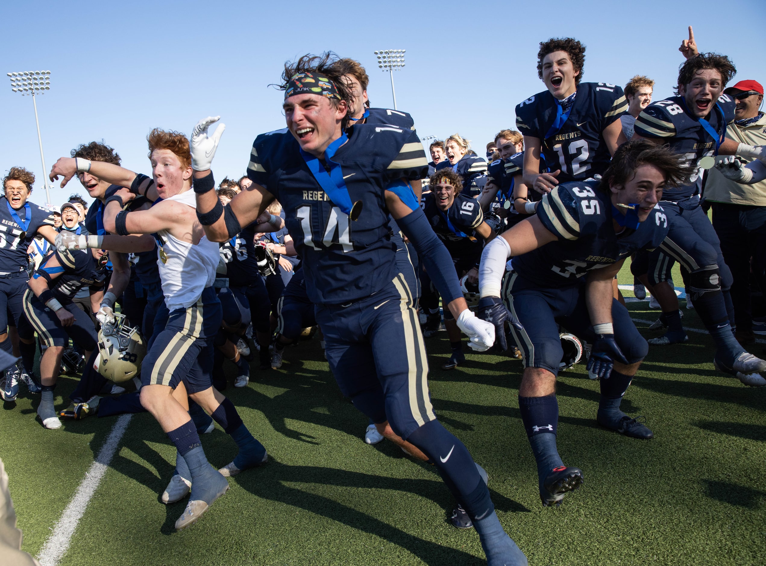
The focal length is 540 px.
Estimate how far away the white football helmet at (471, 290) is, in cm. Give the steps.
Opposite edges: (465, 274), (474, 309)
Actual span ≈ 35.5 cm
Span in the image = √((474 - 465)² + (309 - 274)²) = 36 px
Depth = focal length · actual span / span in the image = 540 · 35.5 / 36 = 532.5 cm
